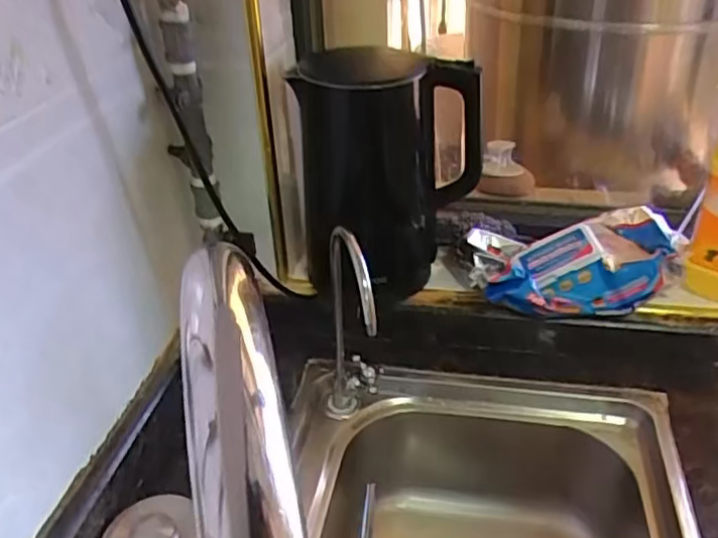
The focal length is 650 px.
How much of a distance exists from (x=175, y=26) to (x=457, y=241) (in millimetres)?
404

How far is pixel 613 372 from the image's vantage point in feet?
2.51

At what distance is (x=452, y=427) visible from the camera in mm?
741

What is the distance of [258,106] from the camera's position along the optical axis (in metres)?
0.71

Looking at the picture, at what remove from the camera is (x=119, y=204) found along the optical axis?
0.60 meters

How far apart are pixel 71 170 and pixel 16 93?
78 millimetres

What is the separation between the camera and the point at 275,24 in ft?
2.49

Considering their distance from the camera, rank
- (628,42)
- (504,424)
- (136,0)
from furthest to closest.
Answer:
(628,42), (504,424), (136,0)

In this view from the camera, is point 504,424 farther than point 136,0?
Yes

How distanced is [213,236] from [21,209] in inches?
10.51

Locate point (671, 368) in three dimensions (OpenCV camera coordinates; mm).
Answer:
(366, 117, 749)

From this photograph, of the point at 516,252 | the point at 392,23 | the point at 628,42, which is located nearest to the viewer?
the point at 516,252

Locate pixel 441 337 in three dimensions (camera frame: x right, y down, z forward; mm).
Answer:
(100, 83, 791)

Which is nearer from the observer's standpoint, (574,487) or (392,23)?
(574,487)

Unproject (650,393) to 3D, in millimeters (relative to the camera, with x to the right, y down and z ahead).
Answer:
(326, 139, 714)

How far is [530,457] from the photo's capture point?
0.74m

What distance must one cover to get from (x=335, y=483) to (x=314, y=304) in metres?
0.21

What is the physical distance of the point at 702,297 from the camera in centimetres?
73.9

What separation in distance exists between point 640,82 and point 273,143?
721 mm

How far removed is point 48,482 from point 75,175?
0.24m

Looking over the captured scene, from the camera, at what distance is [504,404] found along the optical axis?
731 mm

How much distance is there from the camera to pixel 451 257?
83.6 centimetres

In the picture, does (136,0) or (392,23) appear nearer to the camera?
(136,0)
